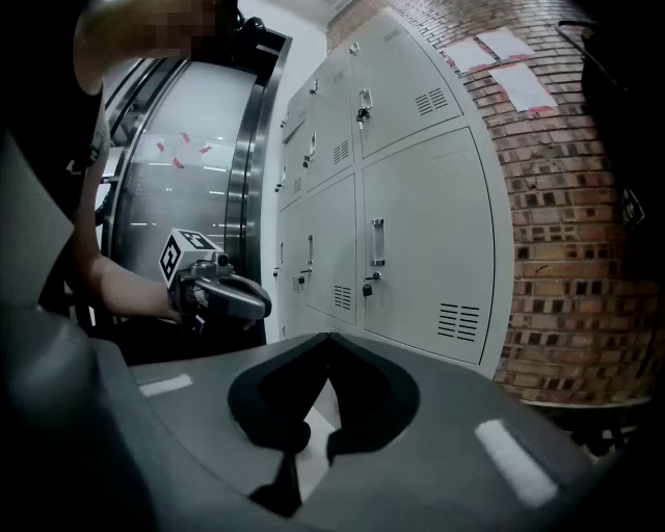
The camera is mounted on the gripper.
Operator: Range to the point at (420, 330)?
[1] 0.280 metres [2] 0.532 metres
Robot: 1
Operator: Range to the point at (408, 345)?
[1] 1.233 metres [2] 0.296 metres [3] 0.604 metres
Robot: 2
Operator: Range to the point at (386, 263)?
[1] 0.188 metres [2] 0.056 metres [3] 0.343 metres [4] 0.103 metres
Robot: 3
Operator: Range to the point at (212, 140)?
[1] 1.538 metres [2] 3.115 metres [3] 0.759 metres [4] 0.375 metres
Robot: 3
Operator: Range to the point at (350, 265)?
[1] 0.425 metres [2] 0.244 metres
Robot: 1
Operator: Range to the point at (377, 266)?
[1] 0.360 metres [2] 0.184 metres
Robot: 1
